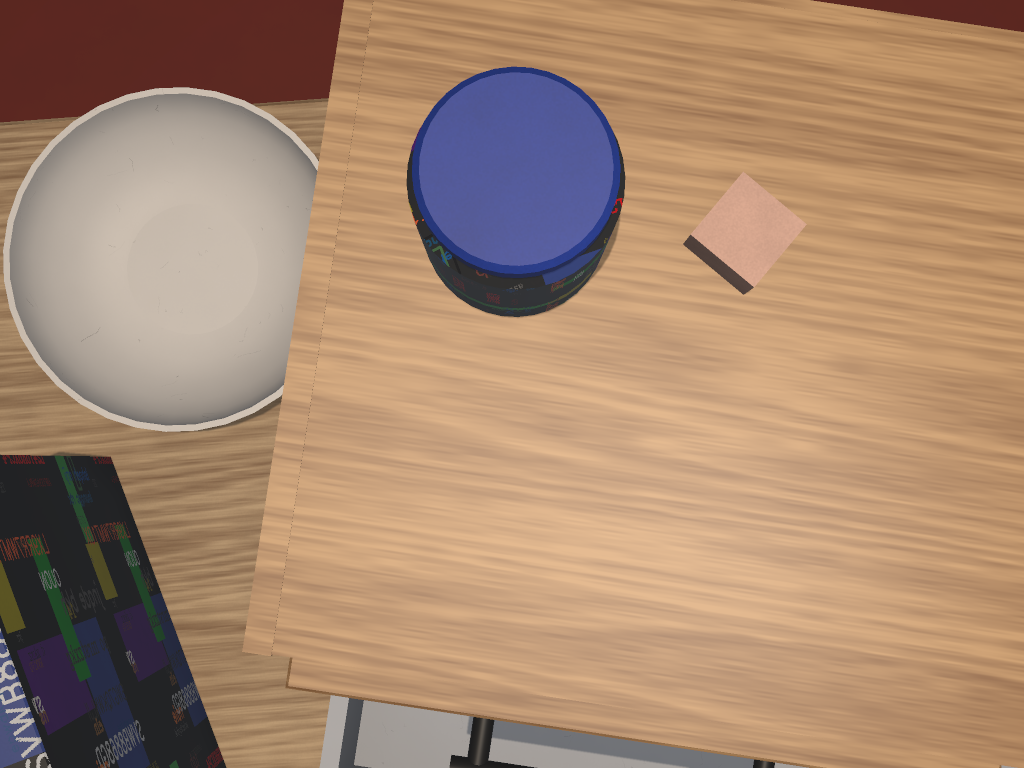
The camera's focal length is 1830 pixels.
i need the depth for the block seen at (744, 234)
Report lengths in cm. Roughly is fine.

59

Range to the jar seen at (515, 189)? Report lengths in cm. Roughly is fine.

49

Can you tell how far the bowl seen at (163, 257) is from the camera? Report lengths in cm. Roughly is fine.

92

Please determine how far apart the bowl seen at (163, 257) and the block seen at (744, 234) are. Report lengths in cm. Roughly is fine.

42

What is the true 3D distance from the jar seen at (515, 189) to the surface at (374, 551)? Report lengths in cm. Roughly is fine.

17

Which of the surface at (347, 727) and the surface at (530, 21) is the camera farther from?

surface at (347, 727)

